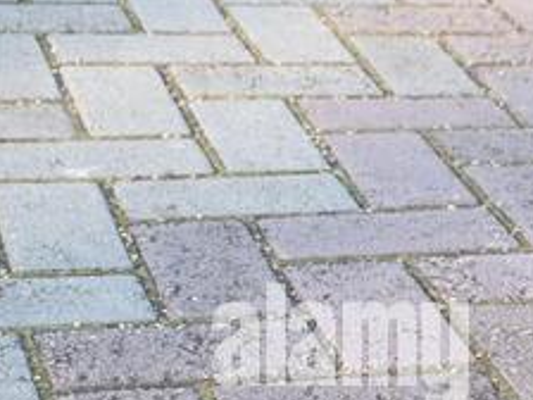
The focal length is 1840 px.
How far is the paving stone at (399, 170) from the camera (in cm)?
381.1
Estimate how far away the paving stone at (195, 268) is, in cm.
336.3
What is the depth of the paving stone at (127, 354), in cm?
303.5
